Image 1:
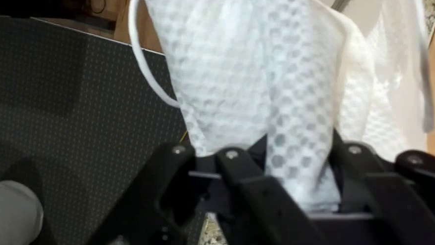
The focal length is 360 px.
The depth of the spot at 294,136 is thirteen centimetres.
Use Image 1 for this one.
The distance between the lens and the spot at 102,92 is one hundred fifty-eight centimetres.
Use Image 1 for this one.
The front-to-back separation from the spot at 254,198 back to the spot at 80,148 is one hundred fifty-six centimetres.
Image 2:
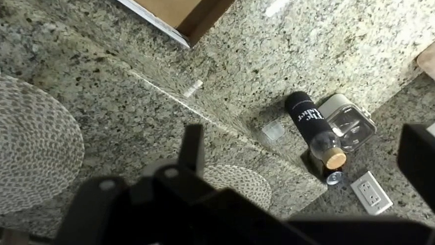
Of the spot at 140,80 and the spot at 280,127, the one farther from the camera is the spot at 280,127.
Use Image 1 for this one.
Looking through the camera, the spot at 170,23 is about fifteen centimetres away.
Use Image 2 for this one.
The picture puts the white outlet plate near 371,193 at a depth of one hundred centimetres.
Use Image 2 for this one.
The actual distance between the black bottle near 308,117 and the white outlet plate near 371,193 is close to thirty-one centimetres.
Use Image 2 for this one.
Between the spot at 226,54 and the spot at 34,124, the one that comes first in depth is the spot at 34,124.
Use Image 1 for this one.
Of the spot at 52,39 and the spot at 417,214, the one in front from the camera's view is the spot at 417,214.
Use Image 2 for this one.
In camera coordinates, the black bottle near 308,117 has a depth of eighty-nine centimetres.
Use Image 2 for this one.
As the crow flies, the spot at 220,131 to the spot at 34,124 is thirty-seven centimetres.
